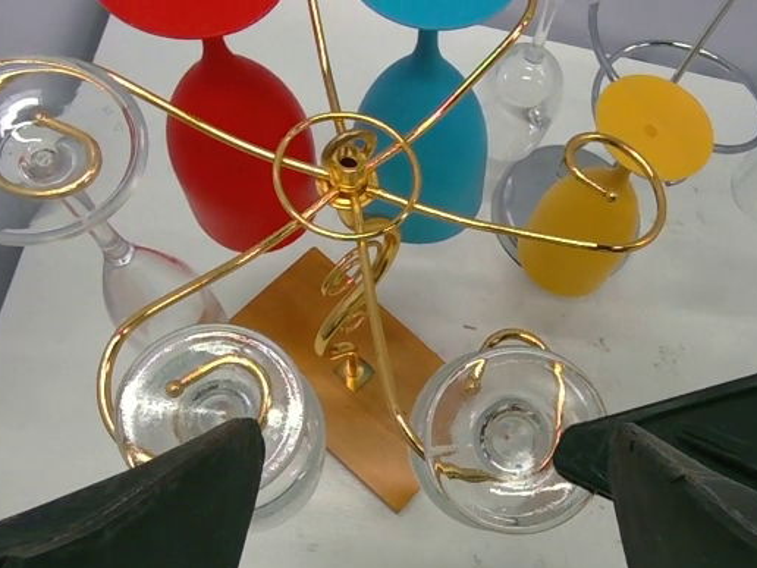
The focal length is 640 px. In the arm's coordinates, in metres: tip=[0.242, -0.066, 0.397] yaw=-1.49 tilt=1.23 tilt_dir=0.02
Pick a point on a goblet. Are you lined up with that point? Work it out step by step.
Goblet: at (8, 157)
Spot straight below the gripper: (413, 465)
Gap right in the image ~ -0.137 m
Gap up in the image ~ 0.094 m
Image right, in the arm's axes = (cos(yaw), sin(yaw)) = (cos(-1.49), sin(-1.49)) = (0.081, -0.997)
Image up, in the arm's axes = (-sin(yaw), cos(yaw)) = (0.997, 0.081)
Move = gap right * image right + gap up * image up = -0.137 * (0.081, -0.997) + 0.094 * (0.997, 0.081) = (0.083, 0.144) m
Target = tip + move = (0.242, -0.066) + (0.083, 0.144) = (0.325, 0.078) m
Distance to move = sqrt(0.083**2 + 0.144**2) = 0.166 m
Lined up (within 0.02 m)? 0.166 >= 0.02, so no
